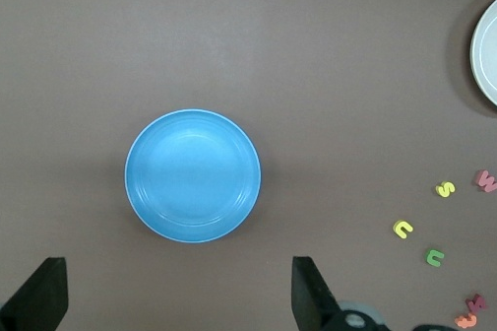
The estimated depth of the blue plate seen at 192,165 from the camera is 57 cm.
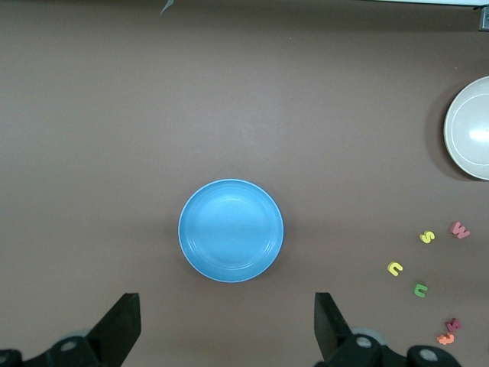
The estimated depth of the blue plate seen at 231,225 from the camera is 57 cm.
